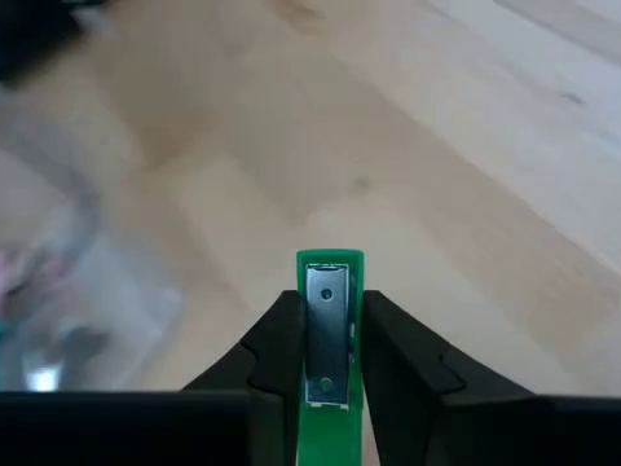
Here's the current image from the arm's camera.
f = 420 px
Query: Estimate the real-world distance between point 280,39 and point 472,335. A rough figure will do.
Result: Approx. 24 cm
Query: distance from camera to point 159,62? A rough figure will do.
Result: Approx. 33 cm
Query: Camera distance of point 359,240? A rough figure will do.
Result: Approx. 23 cm
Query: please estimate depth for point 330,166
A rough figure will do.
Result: Approx. 25 cm
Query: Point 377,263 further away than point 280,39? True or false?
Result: False
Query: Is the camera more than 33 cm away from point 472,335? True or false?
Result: False
